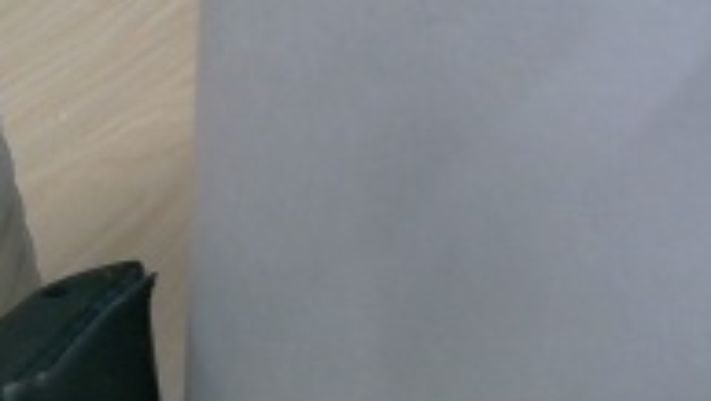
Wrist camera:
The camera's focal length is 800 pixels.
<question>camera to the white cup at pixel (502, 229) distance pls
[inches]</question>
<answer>Around 2.4 inches.</answer>
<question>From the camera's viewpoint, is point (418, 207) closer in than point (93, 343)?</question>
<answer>Yes.</answer>
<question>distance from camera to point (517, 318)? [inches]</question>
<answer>Around 2.4 inches.</answer>
